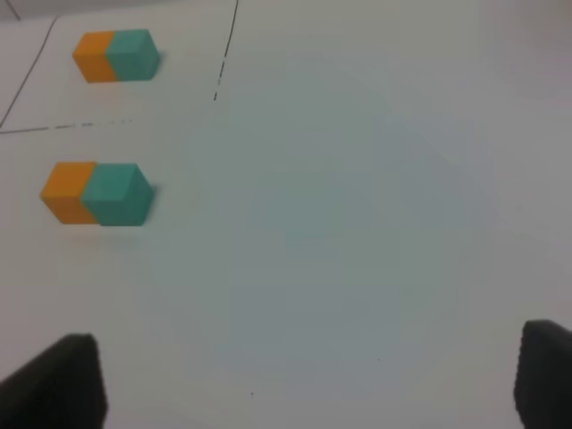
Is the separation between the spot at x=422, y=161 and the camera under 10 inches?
No

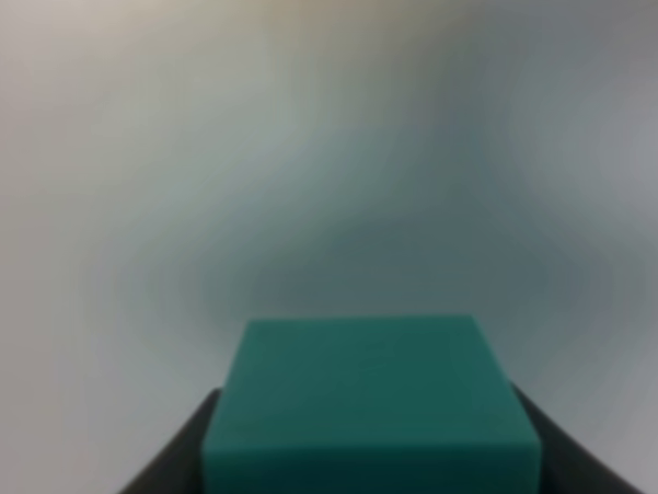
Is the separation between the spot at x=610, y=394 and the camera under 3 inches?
No

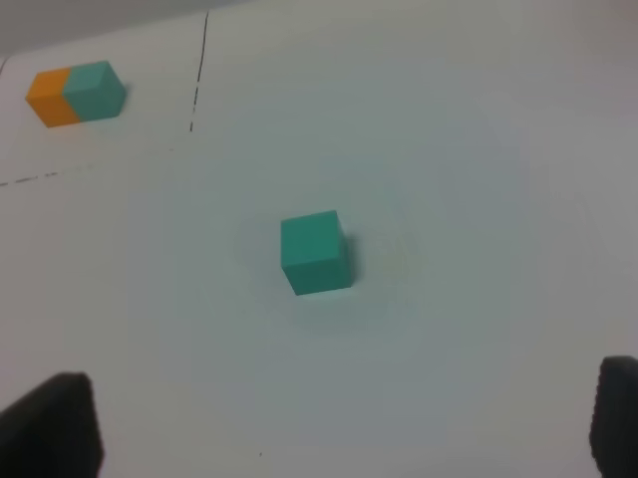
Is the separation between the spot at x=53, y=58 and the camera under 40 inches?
Yes

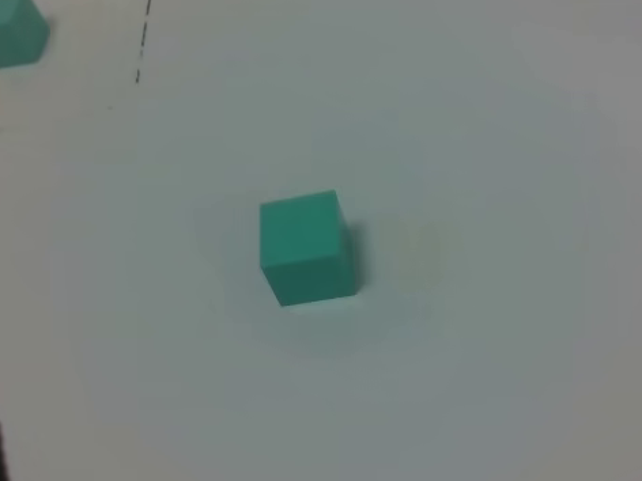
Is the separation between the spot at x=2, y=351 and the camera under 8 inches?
No

